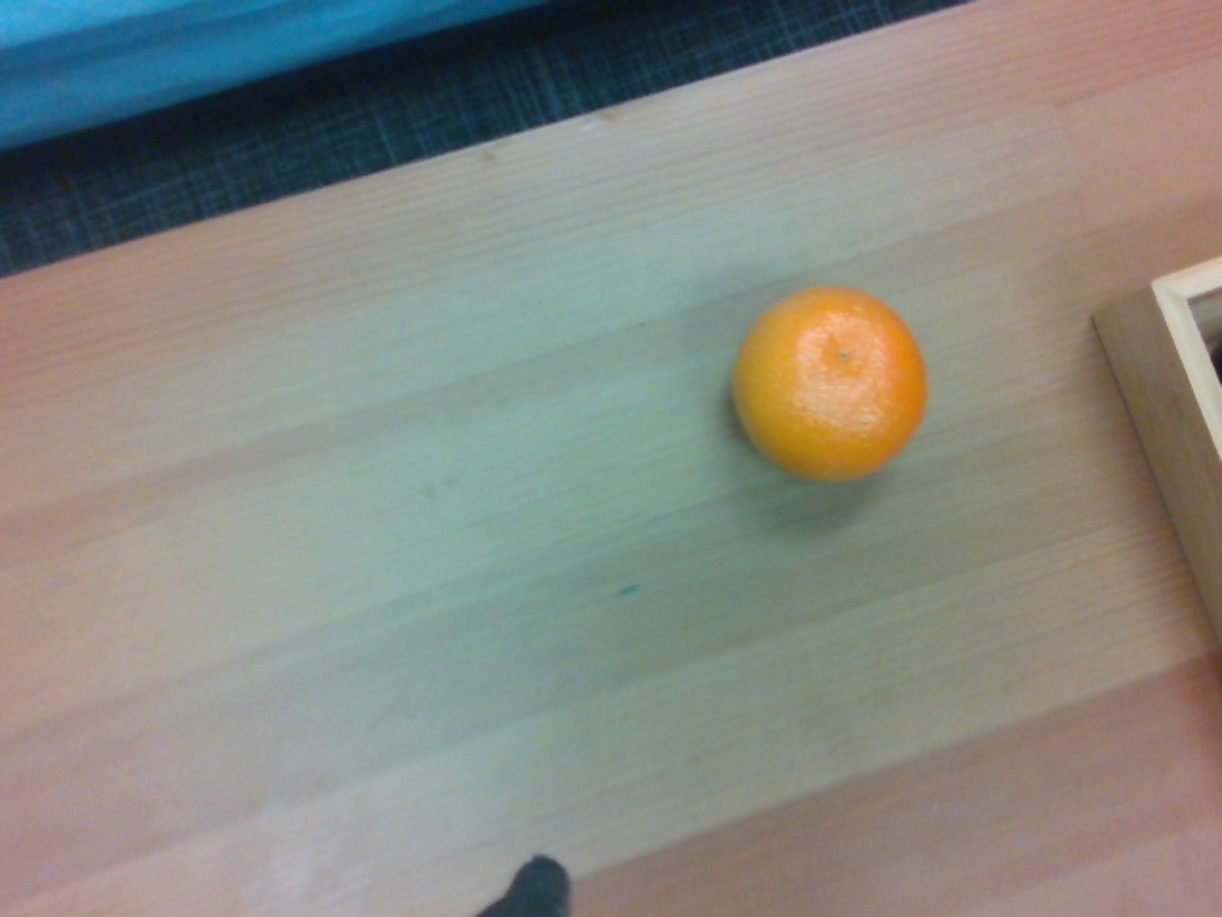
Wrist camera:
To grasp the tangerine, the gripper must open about 0.051 metres.
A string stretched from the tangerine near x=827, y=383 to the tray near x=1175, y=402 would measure 0.098 metres.
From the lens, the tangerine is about 0.302 metres away.
